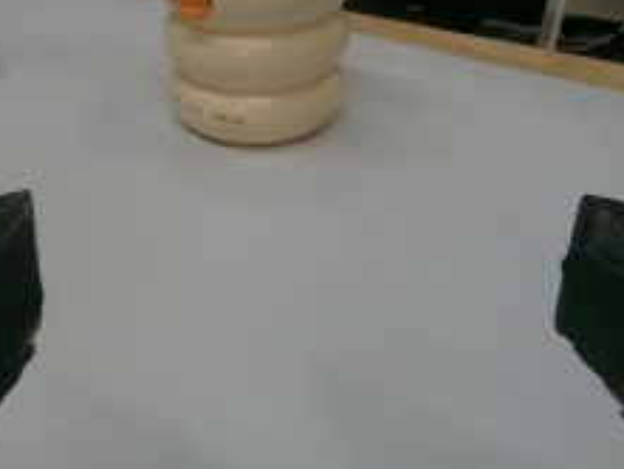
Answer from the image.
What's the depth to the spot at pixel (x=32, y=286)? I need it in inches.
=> 3.3 in
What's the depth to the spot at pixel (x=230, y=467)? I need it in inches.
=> 7.5 in
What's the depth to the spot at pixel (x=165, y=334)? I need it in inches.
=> 9.0 in
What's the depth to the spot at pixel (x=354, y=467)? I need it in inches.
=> 7.6 in
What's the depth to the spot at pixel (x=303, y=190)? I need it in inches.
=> 12.0 in
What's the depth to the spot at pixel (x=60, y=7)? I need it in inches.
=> 20.2 in
